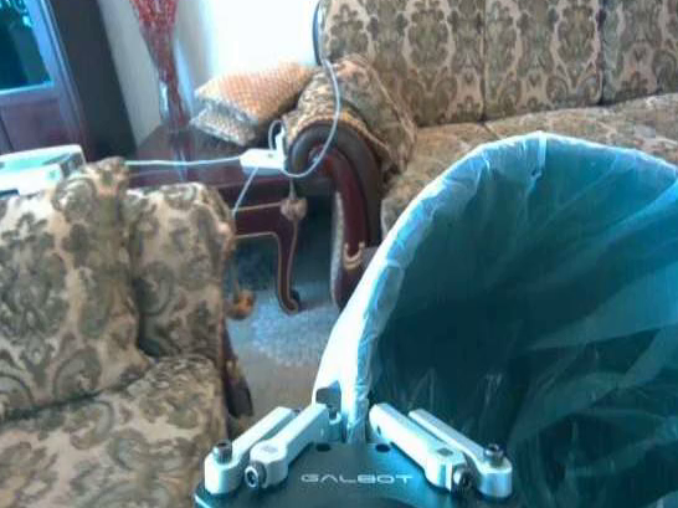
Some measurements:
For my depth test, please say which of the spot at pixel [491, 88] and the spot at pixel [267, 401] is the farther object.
spot at pixel [491, 88]
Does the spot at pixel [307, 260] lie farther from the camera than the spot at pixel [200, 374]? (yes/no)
Yes.
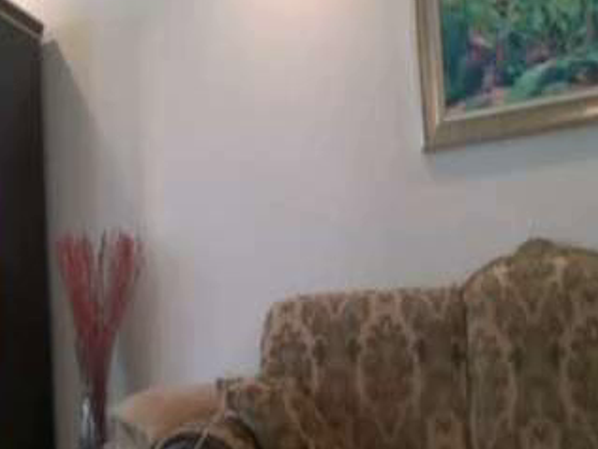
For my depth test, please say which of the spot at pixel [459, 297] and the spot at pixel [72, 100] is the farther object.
spot at pixel [72, 100]
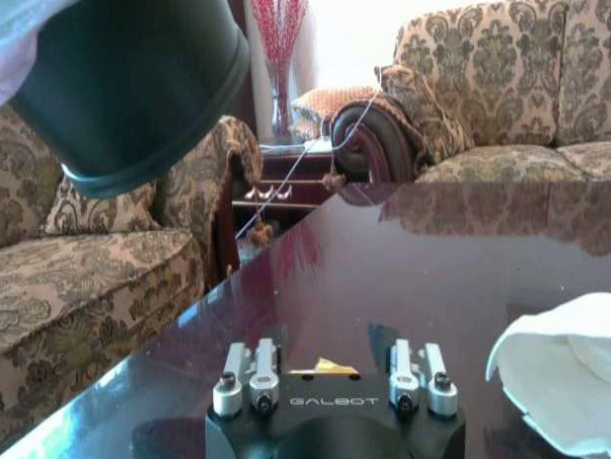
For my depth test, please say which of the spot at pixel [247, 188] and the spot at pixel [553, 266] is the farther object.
spot at pixel [247, 188]
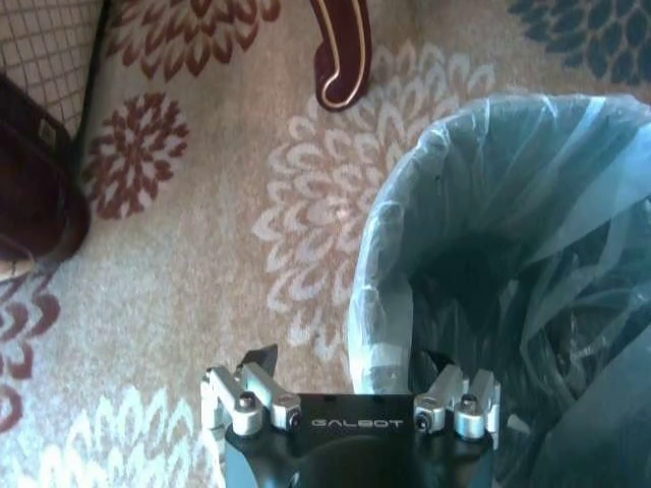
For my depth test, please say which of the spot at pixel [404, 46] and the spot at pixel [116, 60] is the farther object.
spot at pixel [116, 60]
